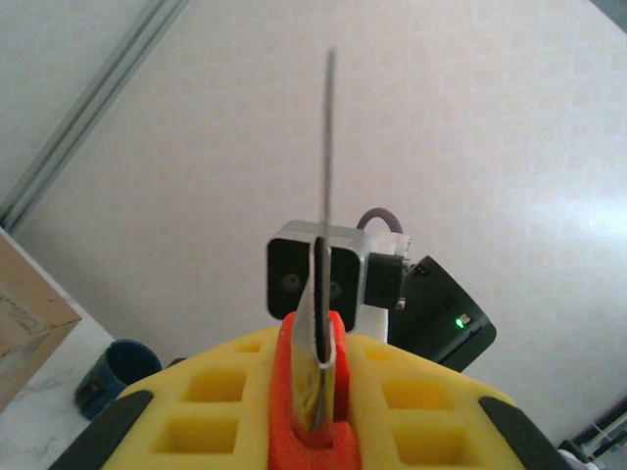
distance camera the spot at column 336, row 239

16.7 cm or so.

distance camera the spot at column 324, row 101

65.9 cm or so.

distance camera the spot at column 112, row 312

74.7 cm or so.

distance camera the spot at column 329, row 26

64.5 cm or so.

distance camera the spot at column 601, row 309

65.3 cm or so.

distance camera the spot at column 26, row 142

66.1 cm or so.

